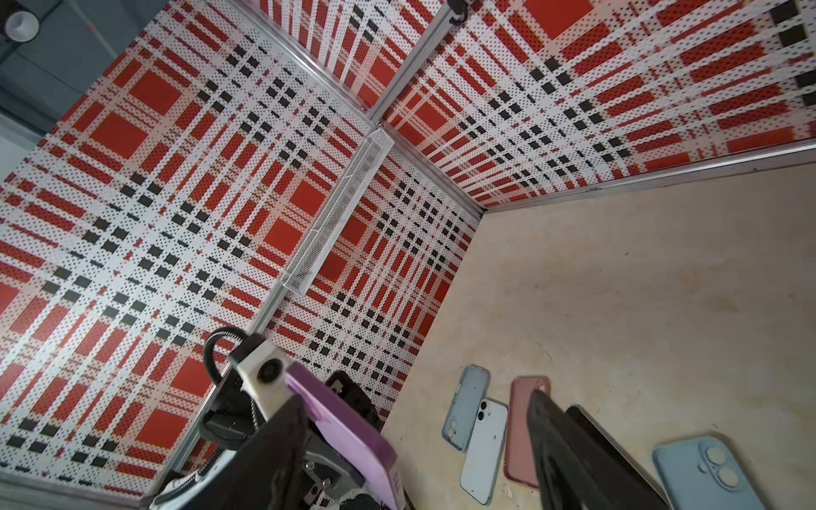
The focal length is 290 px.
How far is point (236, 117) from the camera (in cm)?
69.9
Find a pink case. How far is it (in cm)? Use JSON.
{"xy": [519, 464], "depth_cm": 45.9}
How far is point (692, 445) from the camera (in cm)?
32.2
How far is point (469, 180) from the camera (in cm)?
89.8
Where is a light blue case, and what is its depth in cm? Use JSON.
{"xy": [701, 473], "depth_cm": 30.7}
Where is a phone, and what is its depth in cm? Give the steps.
Location: (480, 470)
Endpoints: (468, 447), (500, 455)
Span in the image = sqrt((500 - 468)^2 + (455 - 447)^2) = 33 px
Actual span ≈ 6.2 cm
Distance = focal length * actual span / span in the image = 290 * 6.2 / 33 = 54.5 cm
